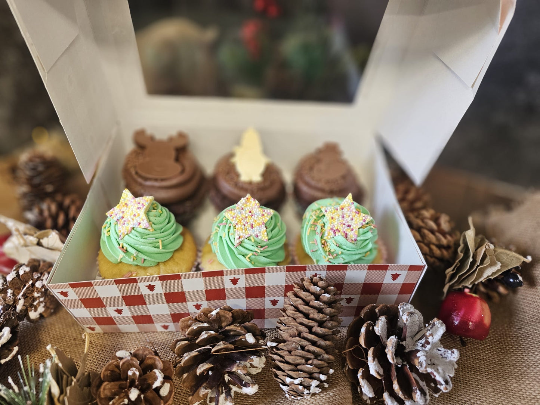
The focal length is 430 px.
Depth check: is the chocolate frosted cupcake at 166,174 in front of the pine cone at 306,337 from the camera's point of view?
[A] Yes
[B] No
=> [B] No
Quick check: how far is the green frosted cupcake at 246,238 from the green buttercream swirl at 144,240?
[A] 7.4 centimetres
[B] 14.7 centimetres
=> [A] 7.4 centimetres
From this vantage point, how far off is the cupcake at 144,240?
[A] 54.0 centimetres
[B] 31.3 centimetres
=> [B] 31.3 centimetres
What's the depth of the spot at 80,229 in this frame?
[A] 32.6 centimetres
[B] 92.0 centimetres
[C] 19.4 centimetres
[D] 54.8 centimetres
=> [A] 32.6 centimetres
